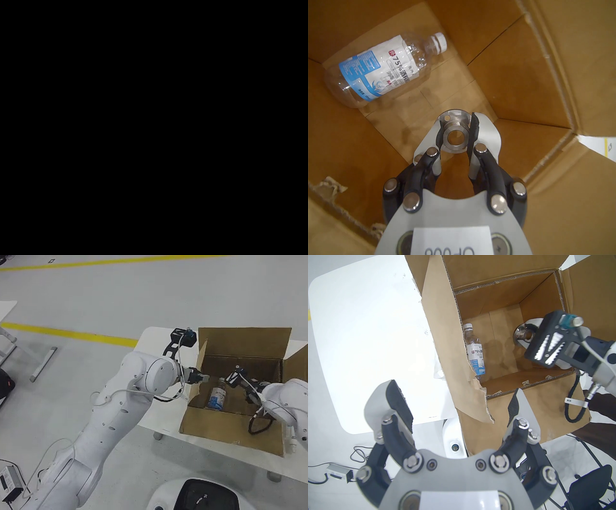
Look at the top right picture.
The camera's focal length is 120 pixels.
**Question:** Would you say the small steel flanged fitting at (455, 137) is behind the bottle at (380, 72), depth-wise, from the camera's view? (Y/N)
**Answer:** N

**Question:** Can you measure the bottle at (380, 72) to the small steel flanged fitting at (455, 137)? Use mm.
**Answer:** 135

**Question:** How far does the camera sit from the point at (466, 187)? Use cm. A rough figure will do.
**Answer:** 17

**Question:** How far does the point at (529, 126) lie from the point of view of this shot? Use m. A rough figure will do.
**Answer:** 0.19

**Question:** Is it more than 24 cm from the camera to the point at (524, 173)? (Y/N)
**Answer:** N

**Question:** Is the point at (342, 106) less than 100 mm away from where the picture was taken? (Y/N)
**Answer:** N

